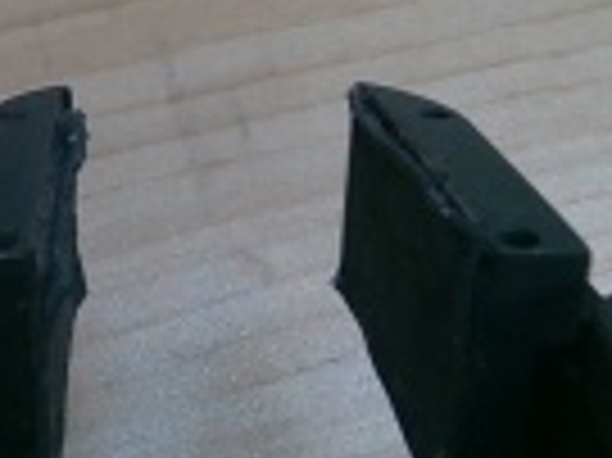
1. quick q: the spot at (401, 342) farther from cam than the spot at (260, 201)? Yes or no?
No.
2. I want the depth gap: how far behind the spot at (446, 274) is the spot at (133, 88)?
6.7 cm.
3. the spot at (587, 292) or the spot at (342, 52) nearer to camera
The spot at (587, 292).
